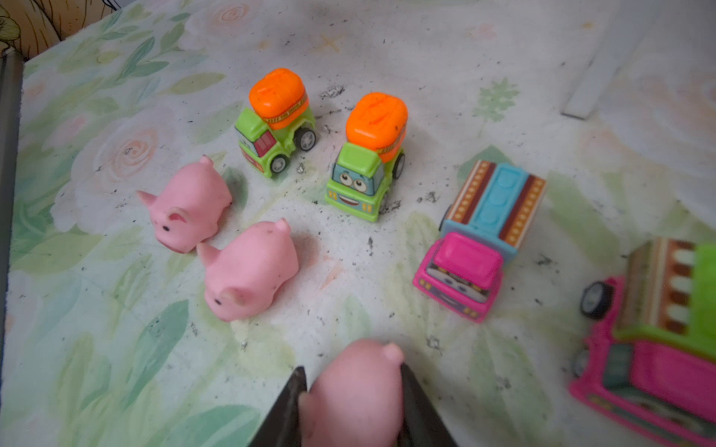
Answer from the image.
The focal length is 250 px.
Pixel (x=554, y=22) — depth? 16.7 cm.
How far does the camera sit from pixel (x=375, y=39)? Roughly 19.7 cm from the viewpoint.
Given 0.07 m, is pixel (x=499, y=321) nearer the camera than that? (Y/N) N
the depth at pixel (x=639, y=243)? Roughly 10.3 cm from the viewpoint.
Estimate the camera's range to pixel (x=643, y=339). The depth is 6.8 cm.
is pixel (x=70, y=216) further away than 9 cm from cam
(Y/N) Y
